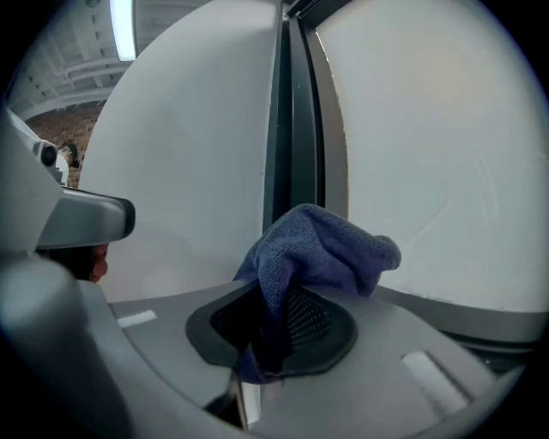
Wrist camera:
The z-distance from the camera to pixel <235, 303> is 6.8 centimeters.
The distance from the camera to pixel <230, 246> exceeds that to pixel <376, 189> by 4.4 centimeters.
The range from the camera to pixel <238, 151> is 18.4 centimeters.
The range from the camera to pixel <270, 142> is 18.7 centimeters.
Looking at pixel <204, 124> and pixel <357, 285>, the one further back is pixel <204, 124>.
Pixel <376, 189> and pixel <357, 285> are 12.5 centimeters apart.
